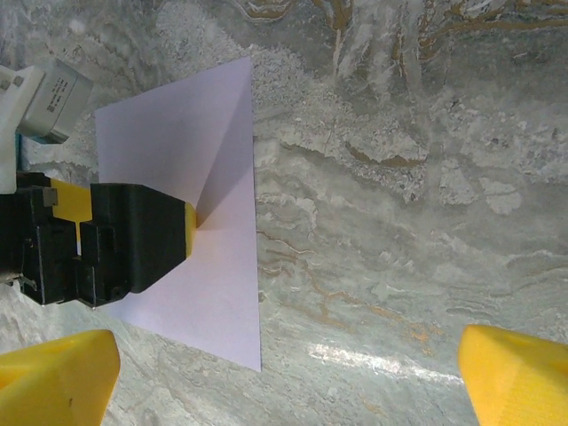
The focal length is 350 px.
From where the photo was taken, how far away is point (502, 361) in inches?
3.01

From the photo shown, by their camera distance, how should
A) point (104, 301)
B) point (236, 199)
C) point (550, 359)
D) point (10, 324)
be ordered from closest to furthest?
point (550, 359) → point (104, 301) → point (236, 199) → point (10, 324)

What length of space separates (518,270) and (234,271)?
15.7 centimetres

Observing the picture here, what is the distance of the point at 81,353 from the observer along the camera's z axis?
7.9 centimetres

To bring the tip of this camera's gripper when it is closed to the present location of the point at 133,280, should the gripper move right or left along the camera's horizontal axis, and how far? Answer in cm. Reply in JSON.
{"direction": "left", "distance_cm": 8.3}

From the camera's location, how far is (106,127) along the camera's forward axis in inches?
12.43

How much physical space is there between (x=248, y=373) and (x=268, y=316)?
46mm

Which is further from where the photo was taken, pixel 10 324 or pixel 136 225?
pixel 10 324

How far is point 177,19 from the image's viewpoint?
0.811 feet

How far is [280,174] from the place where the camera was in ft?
0.658

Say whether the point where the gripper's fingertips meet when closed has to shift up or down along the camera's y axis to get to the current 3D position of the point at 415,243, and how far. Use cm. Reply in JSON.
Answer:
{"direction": "up", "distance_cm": 2.2}

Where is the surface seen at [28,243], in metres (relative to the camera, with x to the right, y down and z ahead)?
(-0.134, 0.016, 0.179)

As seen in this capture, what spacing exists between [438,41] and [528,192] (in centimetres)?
7.2

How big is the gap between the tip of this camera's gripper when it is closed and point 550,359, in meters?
0.058

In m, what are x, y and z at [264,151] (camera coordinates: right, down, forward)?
(-0.013, -0.037, 0.207)

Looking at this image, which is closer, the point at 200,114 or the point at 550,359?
the point at 550,359

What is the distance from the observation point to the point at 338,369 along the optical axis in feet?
0.609

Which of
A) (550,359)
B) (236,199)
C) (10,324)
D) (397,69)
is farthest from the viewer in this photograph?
(10,324)

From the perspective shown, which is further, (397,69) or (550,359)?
(397,69)

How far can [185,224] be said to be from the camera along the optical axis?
210 millimetres

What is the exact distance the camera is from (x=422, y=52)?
0.492ft

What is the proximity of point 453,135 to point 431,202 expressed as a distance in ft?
0.098

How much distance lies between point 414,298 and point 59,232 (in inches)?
6.99

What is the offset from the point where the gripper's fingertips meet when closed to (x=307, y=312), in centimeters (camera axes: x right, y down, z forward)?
(1.2, 2.1, 10.2)

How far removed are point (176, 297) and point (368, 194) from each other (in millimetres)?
176

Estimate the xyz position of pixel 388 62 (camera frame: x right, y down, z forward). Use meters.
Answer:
(0.048, -0.070, 0.160)

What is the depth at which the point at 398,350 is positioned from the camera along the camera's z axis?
0.165 metres
